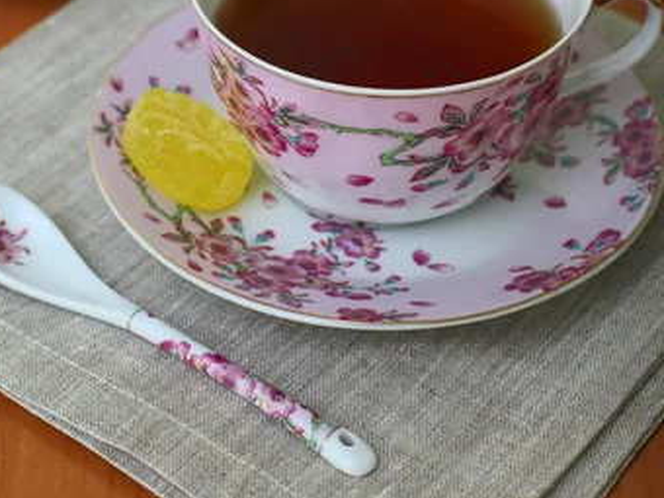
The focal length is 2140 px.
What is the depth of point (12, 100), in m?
0.622
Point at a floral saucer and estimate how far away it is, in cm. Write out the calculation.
Pixel: (395, 262)
Edges: (106, 200), (645, 219)
Span in pixels = √((645 - 106)² + (219 - 200)²) = 539 px
Real span ≈ 13.8 cm
Depth = focal length × real span / span in pixels = 2140 × 13.8 / 539 = 54.8 cm
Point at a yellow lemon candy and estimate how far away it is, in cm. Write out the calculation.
Pixel: (186, 151)
Edges: (133, 108), (243, 194)
Span in pixels = √((243 - 133)² + (194 - 108)²) = 140 px
Real span ≈ 3.6 cm
Depth = focal length × real span / span in pixels = 2140 × 3.6 / 140 = 55.0 cm
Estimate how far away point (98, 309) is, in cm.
54.1
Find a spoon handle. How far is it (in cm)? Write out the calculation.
Pixel: (260, 397)
Edges: (131, 315), (373, 467)
Span in pixels = √((373 - 131)² + (467 - 315)²) = 286 px
Real span ≈ 6.9 cm
Depth = focal length × real span / span in pixels = 2140 × 6.9 / 286 = 51.6 cm
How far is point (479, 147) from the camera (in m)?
0.528
